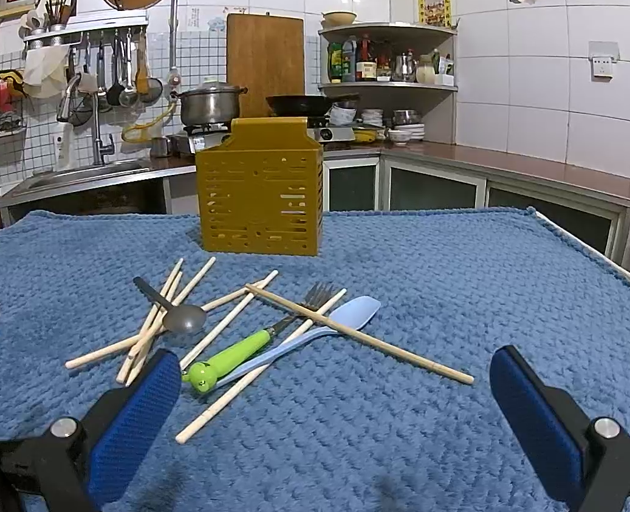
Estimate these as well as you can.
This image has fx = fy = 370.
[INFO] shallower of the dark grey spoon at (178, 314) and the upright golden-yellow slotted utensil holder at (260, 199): dark grey spoon
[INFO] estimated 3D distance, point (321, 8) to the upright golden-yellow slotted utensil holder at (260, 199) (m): 1.894
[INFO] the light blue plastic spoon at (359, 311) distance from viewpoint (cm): 32.1
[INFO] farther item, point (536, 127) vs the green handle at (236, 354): point (536, 127)
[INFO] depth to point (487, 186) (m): 1.147
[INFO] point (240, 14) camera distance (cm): 156.3
